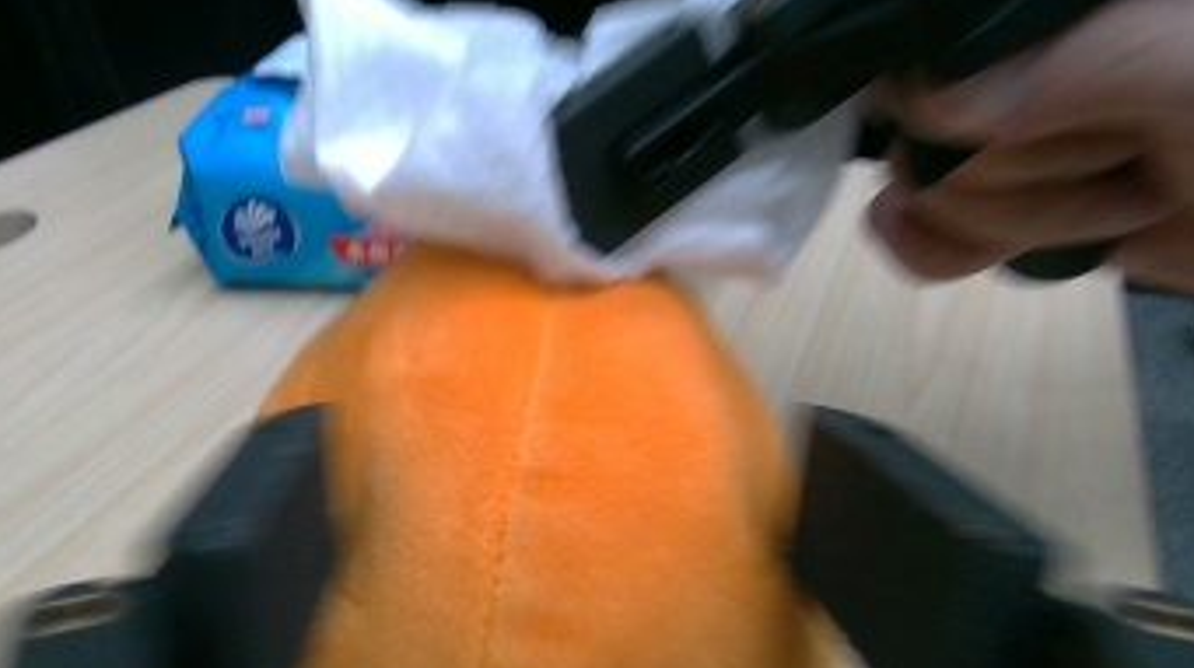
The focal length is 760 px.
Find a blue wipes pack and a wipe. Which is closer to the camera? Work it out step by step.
Blue wipes pack: pixel (278, 239), depth ≈ 31.7 cm
Wipe: pixel (418, 134), depth ≈ 11.0 cm
Depths: 11.0 < 31.7
Answer: wipe
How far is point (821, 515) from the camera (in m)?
0.089
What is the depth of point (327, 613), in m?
0.085
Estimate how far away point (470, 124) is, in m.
0.106
